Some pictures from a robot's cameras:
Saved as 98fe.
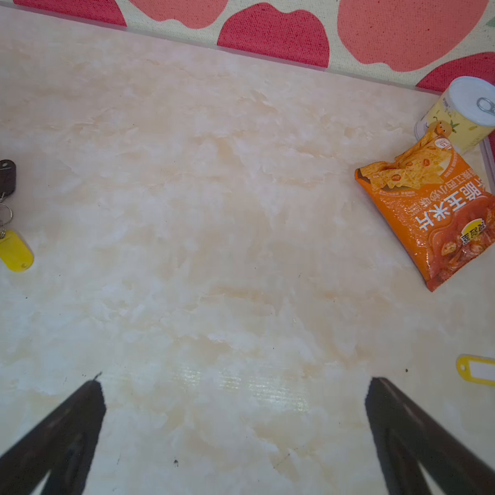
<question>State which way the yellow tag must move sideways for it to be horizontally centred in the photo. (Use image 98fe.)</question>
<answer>left</answer>
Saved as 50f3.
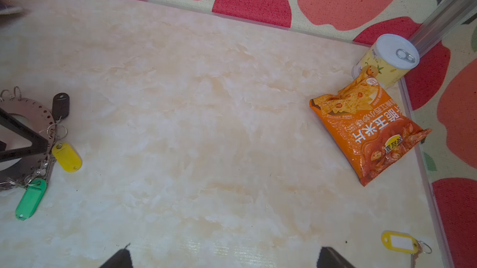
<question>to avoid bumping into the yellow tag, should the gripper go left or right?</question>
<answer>left</answer>
